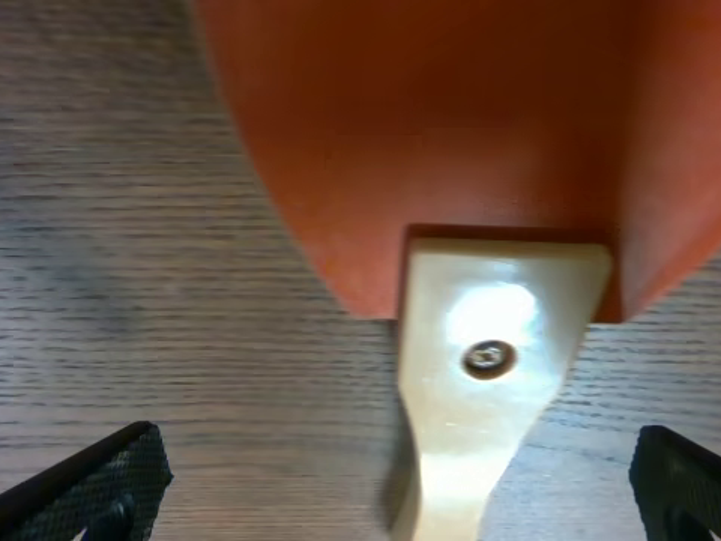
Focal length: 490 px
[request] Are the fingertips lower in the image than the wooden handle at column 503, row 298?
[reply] yes
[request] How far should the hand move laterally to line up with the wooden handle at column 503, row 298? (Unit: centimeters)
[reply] 1.9cm to the right
